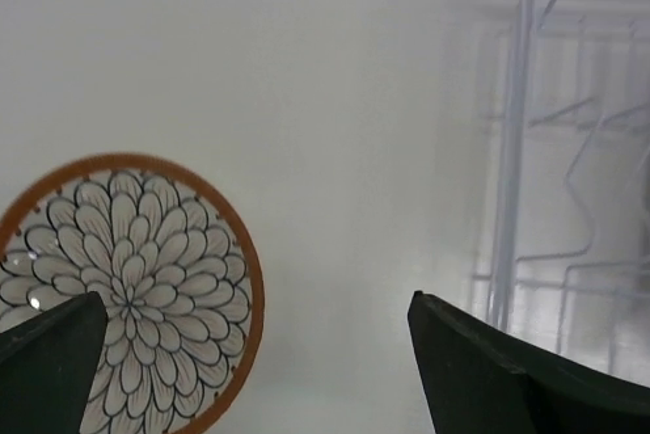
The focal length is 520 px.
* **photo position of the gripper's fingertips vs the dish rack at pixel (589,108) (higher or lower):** lower
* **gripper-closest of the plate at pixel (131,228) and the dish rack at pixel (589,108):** the plate
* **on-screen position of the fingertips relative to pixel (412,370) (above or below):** above
